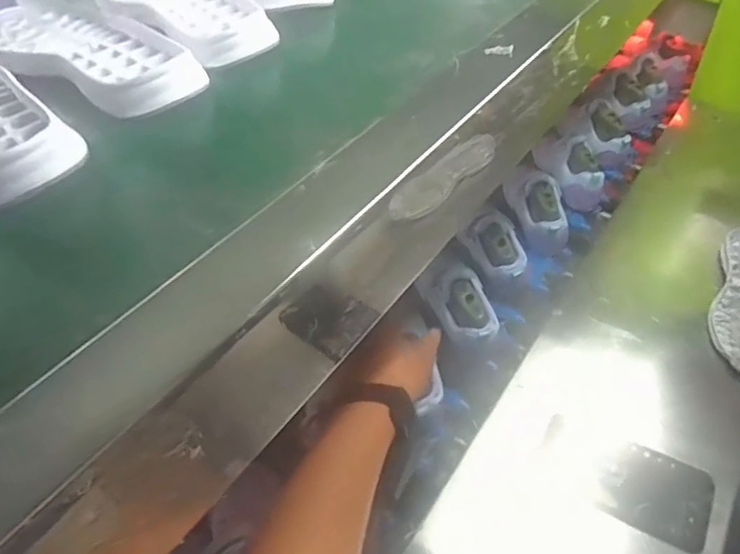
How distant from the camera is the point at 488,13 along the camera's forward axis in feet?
1.424

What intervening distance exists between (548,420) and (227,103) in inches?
16.29

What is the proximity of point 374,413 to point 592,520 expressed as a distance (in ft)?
0.769

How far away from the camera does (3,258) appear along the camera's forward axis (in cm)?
30.6

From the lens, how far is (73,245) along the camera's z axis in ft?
1.036

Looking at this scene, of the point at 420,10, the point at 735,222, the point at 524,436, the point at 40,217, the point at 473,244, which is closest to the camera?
the point at 40,217

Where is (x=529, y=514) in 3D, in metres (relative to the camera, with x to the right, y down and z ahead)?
(0.148, 0.218, 0.488)

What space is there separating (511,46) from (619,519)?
0.411 m

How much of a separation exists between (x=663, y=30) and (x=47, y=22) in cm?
88.7

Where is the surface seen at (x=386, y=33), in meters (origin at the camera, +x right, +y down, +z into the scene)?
(0.017, -0.188, 0.426)

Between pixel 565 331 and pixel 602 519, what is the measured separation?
209 millimetres

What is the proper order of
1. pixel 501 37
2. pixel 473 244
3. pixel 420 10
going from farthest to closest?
pixel 473 244 > pixel 420 10 > pixel 501 37

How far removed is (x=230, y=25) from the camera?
41.1 cm

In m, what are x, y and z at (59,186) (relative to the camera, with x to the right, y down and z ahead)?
(-0.166, -0.050, 0.342)

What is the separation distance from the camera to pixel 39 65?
39.0 cm

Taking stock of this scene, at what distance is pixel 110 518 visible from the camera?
0.336 metres

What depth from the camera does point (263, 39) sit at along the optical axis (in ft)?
1.326

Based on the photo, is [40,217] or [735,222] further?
[735,222]

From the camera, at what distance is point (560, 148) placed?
78.0cm

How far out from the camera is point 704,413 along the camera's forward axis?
20.12 inches

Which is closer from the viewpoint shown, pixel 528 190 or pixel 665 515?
pixel 665 515

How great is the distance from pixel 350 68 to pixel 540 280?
0.417 m

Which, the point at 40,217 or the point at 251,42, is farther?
the point at 251,42
